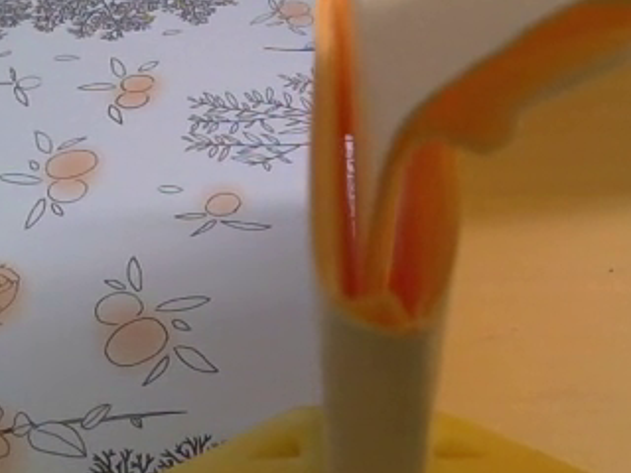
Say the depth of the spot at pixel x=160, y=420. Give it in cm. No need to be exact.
about 15 cm
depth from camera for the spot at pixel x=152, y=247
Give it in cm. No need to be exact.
about 18 cm
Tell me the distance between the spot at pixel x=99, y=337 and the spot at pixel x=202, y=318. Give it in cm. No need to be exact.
about 2 cm
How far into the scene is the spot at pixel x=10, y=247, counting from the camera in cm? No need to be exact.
about 18 cm
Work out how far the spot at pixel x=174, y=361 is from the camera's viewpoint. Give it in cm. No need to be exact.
about 16 cm
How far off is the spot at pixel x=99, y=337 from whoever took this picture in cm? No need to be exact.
about 16 cm
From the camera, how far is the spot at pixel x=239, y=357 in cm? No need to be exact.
about 16 cm
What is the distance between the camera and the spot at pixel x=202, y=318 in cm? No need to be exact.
about 17 cm
